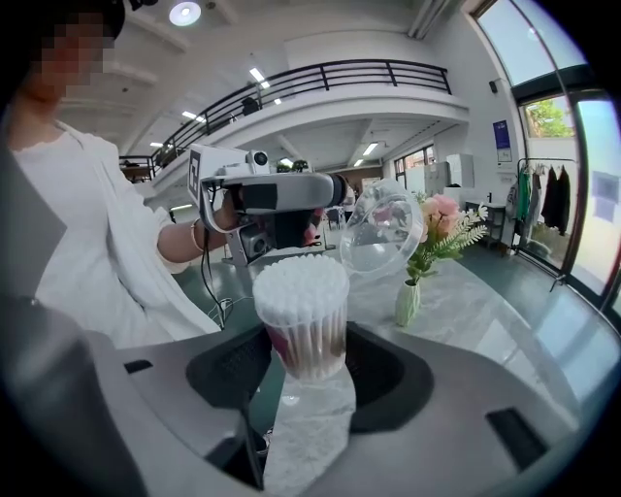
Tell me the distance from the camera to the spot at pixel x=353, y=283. 0.54m
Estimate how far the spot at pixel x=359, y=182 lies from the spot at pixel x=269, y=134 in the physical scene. 4.12m
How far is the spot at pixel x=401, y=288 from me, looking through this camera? 0.30m
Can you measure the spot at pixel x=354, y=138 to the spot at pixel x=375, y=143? 0.63m
